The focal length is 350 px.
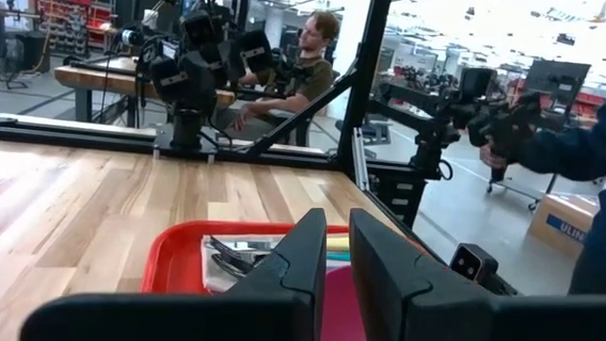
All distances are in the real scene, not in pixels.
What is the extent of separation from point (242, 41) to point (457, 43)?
14.552 ft

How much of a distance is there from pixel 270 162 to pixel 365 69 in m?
0.295

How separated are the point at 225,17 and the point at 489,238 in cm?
273.2

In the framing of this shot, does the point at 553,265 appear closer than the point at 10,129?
No

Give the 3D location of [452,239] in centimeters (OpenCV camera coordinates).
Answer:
(111.5, 51.1, 254.3)

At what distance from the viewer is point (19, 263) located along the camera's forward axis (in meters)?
0.352

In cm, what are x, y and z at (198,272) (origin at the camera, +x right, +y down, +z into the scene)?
(-11.5, 11.3, 38.4)

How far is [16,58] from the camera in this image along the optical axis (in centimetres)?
407.7

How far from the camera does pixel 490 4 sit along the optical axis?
4063 mm

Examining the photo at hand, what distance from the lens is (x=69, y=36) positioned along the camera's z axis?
3.963 meters

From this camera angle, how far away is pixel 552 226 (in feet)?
8.837

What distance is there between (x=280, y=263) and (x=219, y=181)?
59.5 centimetres

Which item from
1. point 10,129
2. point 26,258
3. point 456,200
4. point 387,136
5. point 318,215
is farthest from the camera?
point 387,136

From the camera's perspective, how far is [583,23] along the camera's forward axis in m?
3.897

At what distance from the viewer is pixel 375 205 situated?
0.675m

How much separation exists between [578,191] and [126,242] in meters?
4.535

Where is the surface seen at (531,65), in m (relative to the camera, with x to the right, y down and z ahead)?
(2.368, -1.087, 3.486)

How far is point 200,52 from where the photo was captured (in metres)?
0.542

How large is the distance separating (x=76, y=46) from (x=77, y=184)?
4389 mm

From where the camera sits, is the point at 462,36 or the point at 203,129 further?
the point at 462,36

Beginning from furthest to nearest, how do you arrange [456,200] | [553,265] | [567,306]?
[456,200], [553,265], [567,306]

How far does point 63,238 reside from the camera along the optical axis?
403 mm

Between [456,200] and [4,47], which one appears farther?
[4,47]
